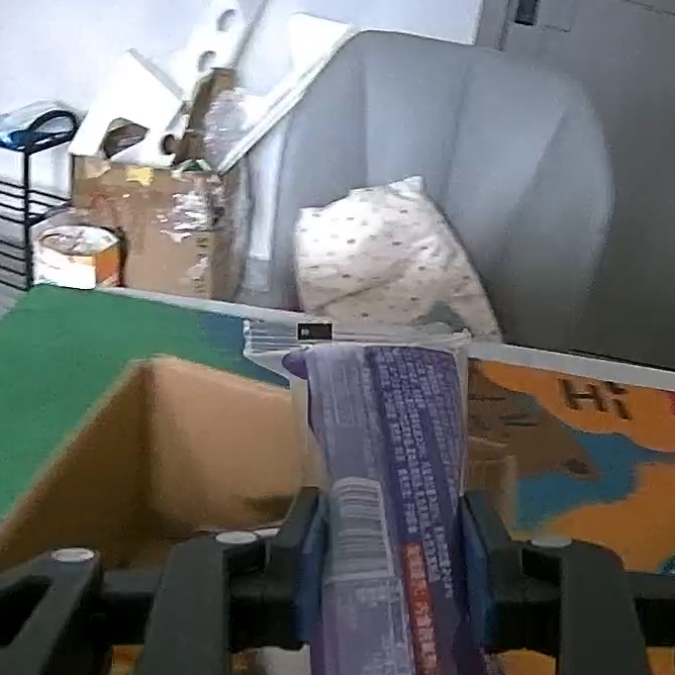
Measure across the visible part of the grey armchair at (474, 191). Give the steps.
True size: about 45.5 cm
Edge pixels: (281, 160), (610, 213)
Apparent size = sqrt((610 - 281)^2 + (213 - 160)^2) = 333 px
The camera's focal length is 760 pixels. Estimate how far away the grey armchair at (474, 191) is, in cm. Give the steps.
Depth = focal length * true size / apparent size = 760 * 45.5 / 333 = 103.8 cm
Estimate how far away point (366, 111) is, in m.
1.047
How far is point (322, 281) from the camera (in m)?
0.968
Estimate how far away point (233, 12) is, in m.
1.744
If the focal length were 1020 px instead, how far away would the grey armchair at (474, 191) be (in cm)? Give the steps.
Depth = focal length * true size / apparent size = 1020 * 45.5 / 333 = 139.4 cm
